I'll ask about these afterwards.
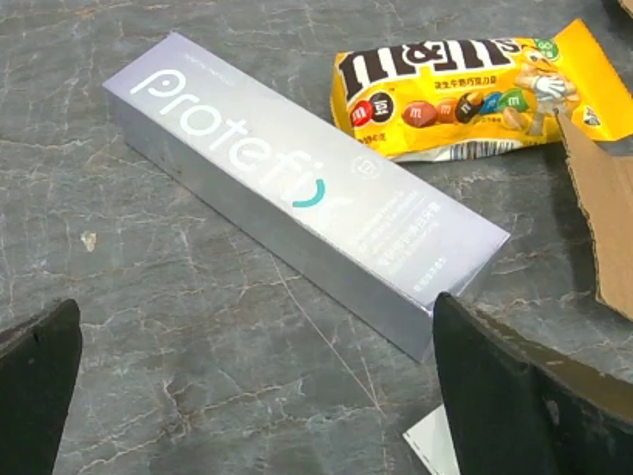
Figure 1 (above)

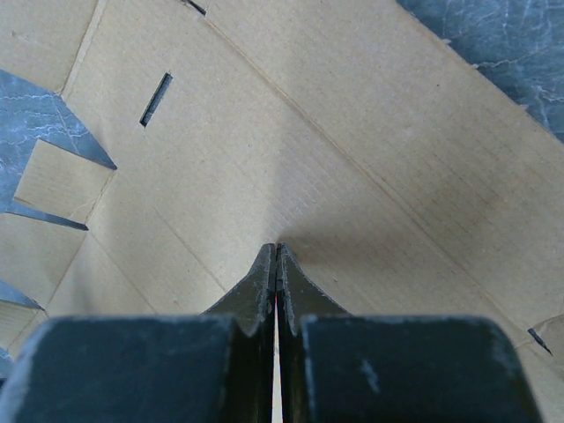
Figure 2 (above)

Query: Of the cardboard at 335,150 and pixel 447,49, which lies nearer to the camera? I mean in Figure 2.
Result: pixel 447,49
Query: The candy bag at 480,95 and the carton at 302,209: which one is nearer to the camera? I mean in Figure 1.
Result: carton
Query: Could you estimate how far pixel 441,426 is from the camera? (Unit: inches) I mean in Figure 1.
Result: 7.9
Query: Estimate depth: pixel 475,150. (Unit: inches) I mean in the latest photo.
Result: 4.5
